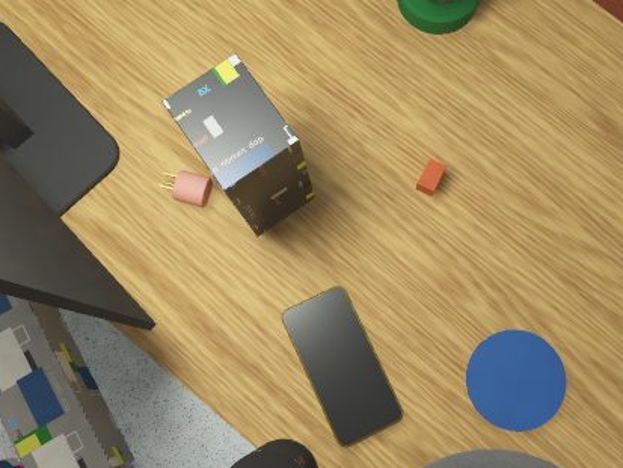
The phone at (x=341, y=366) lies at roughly 73.2 cm from the camera.
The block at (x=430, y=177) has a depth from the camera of 74.6 cm.
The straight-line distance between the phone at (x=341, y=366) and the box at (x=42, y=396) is 26.6 cm.
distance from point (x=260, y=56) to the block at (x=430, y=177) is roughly 22.4 cm
